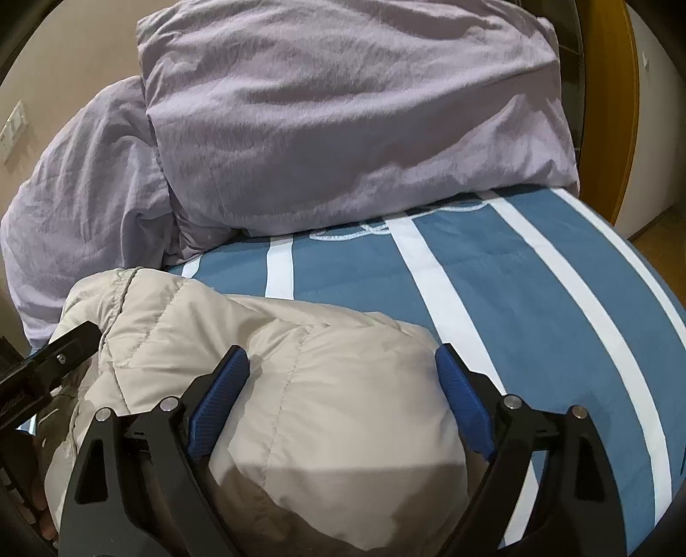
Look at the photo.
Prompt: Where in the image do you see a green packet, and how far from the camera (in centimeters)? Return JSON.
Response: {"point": null, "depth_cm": null}

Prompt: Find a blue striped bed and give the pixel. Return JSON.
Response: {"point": [536, 291]}

